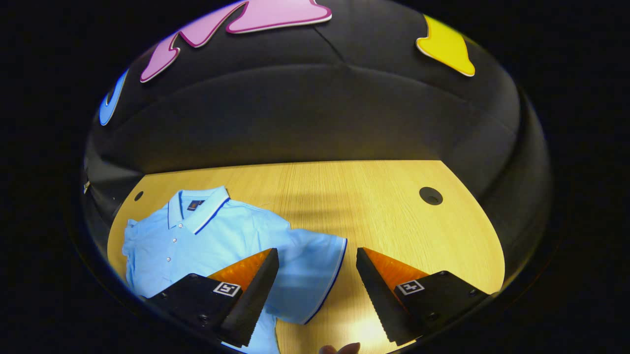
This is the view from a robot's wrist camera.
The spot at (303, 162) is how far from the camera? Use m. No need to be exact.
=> Approx. 0.36 metres.
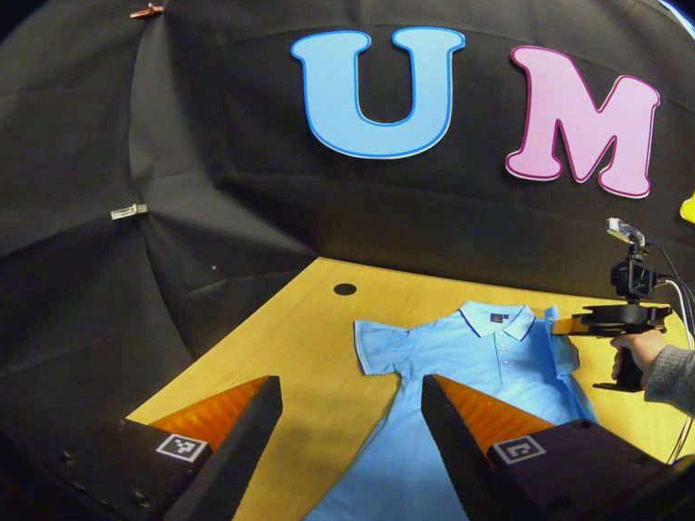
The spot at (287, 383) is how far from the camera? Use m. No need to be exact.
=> Approx. 0.39 metres.
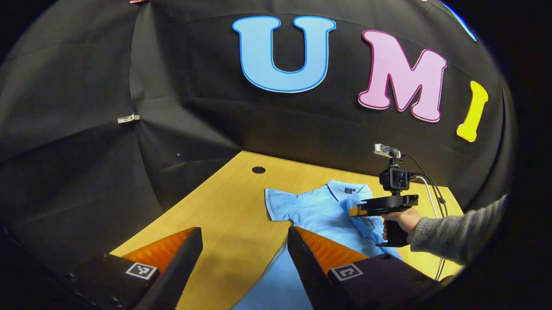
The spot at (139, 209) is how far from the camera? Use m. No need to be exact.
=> Approx. 0.60 metres.
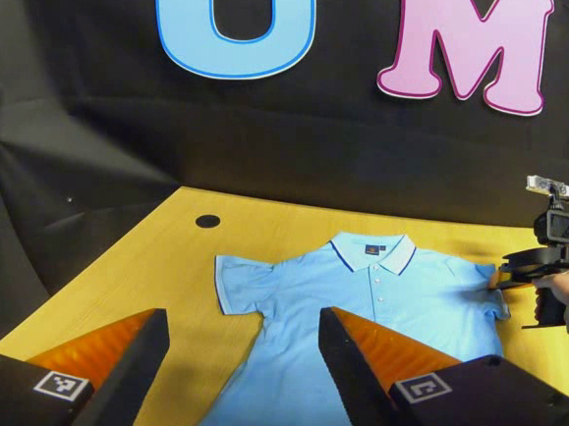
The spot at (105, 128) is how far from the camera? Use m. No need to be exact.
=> Approx. 0.61 metres.
